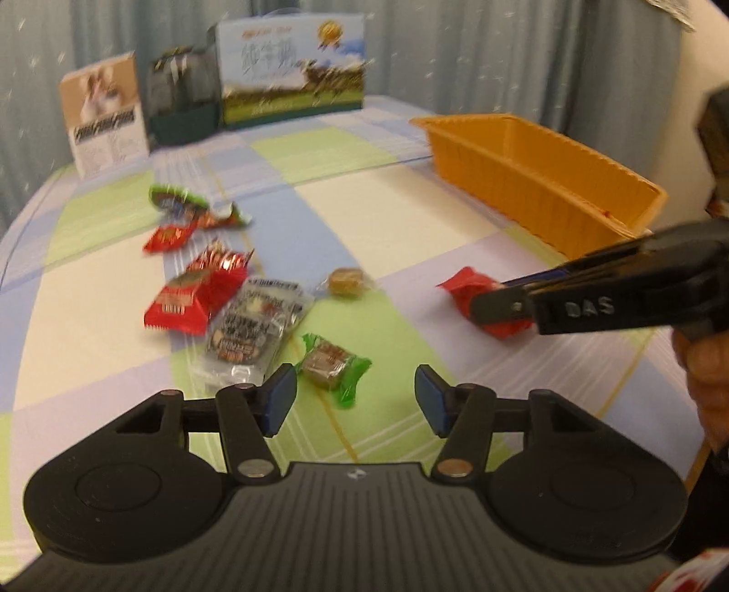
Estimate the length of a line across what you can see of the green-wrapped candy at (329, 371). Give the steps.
Physical size ≈ 3.2 cm
Edges: (302, 359), (357, 384)
Size in the image = √((357 - 302)² + (384 - 359)²) = 60 px
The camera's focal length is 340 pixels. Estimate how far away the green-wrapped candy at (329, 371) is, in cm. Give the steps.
Depth = focal length · physical size / size in the image = 340 · 3.2 / 60 = 18.1 cm
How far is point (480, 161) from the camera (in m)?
0.302
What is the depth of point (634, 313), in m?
0.088
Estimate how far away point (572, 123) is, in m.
1.090
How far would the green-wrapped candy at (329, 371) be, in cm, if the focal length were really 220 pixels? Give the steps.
Depth = focal length · physical size / size in the image = 220 · 3.2 / 60 = 11.7 cm
